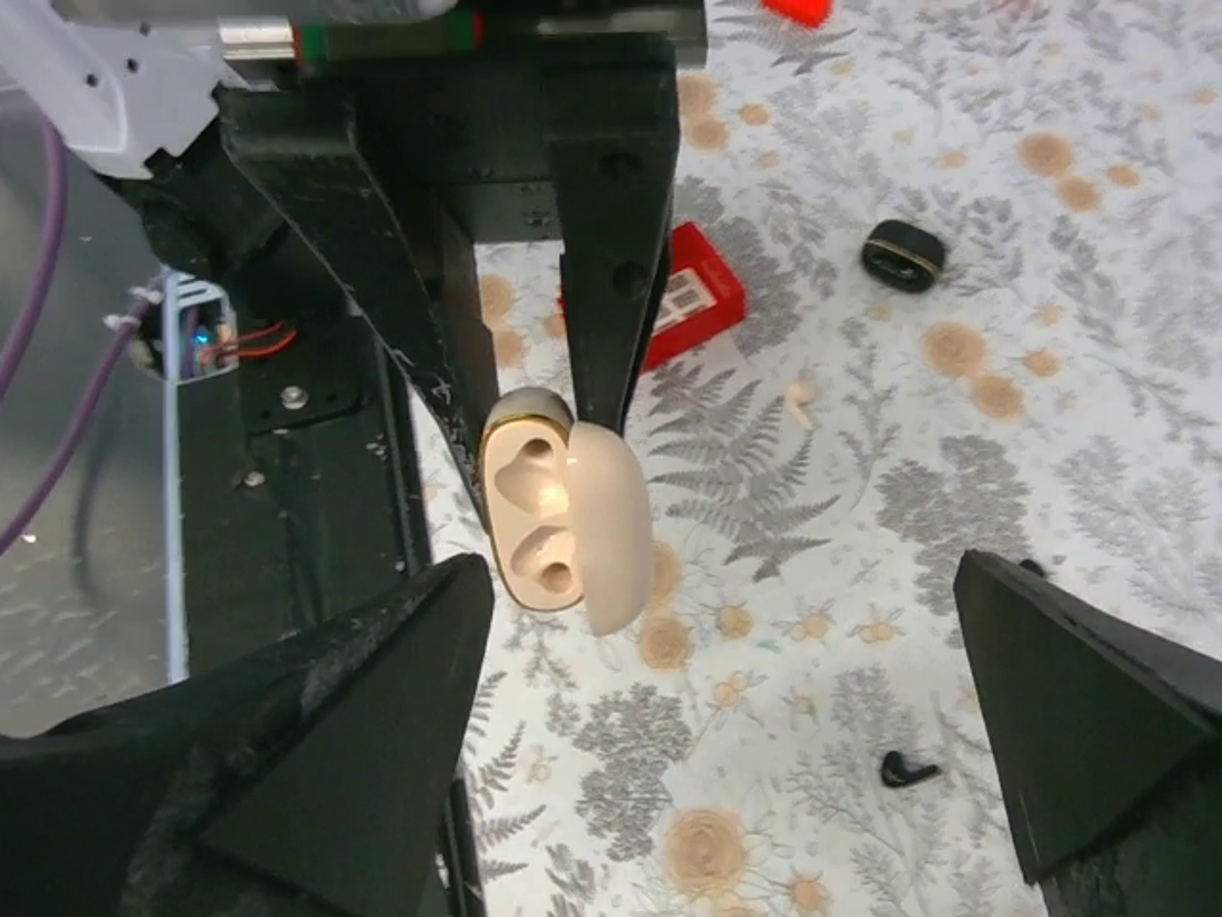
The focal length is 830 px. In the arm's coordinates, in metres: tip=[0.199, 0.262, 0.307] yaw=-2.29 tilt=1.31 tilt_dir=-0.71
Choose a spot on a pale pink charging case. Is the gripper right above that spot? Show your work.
Pale pink charging case: at (566, 486)
Going straight down, the gripper lands at: (735, 750)
Error right in the image ≈ -0.036 m
Error up in the image ≈ 0.029 m
Image right, in the arm's axes = (cos(yaw), sin(yaw)) = (cos(-2.29), sin(-2.29)) = (-0.659, -0.752)
Image up, in the arm's axes = (-sin(yaw), cos(yaw)) = (0.752, -0.659)
Move = error right * image right + error up * image up = -0.036 * (-0.659, -0.752) + 0.029 * (0.752, -0.659) = (0.046, 0.008) m
Target = tip + move = (0.199, 0.262) + (0.046, 0.008) = (0.245, 0.270) m
Length of the move = sqrt(0.046^2 + 0.008^2) = 0.047 m
Lined up (within 0.02 m)? 0.047 >= 0.02, so no
